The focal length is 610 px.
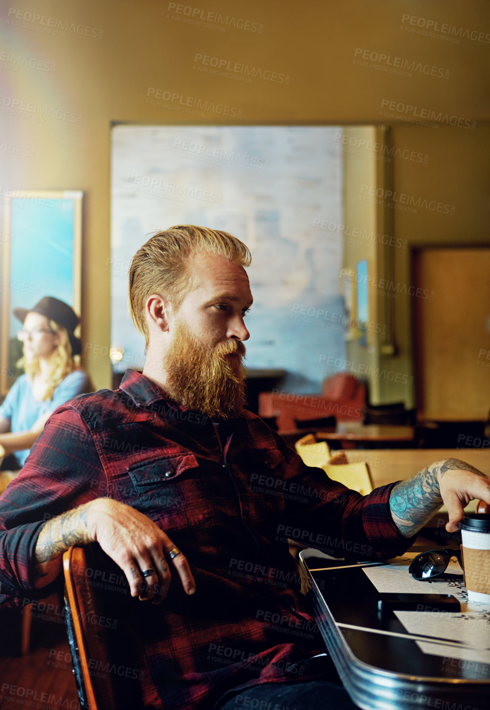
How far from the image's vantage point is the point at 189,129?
8.99 m

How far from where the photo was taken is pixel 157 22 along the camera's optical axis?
4.85 m

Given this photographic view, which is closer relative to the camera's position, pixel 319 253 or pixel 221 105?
pixel 221 105

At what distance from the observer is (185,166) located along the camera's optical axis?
8961 millimetres

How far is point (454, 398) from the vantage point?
21.9 ft

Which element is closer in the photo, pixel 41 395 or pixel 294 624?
pixel 294 624

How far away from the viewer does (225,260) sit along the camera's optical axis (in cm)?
142

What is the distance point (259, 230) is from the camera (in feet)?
29.0

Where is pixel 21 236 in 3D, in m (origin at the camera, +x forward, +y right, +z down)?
(4.96, -1.83, -0.97)

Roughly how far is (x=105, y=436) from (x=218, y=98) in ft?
14.0

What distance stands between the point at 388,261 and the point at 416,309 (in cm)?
65

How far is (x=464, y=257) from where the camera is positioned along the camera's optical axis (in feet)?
21.6

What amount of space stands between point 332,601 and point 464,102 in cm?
508

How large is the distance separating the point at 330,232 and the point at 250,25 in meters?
4.32

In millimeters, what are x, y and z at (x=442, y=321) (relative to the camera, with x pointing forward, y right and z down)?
(6742, 2196, -373)

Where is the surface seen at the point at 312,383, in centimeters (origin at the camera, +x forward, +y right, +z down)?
(877, 97, 41)

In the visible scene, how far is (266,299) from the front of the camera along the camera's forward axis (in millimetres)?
8836

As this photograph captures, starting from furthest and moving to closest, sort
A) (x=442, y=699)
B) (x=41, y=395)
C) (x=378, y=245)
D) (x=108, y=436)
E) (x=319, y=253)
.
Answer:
(x=319, y=253) → (x=378, y=245) → (x=41, y=395) → (x=108, y=436) → (x=442, y=699)

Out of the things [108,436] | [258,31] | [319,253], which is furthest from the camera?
[319,253]

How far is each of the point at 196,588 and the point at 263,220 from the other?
8081 mm

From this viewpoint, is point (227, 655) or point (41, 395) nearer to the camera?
point (227, 655)

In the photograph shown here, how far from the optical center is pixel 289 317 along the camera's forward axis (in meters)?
8.84

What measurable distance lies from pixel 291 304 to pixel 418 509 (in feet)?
25.2
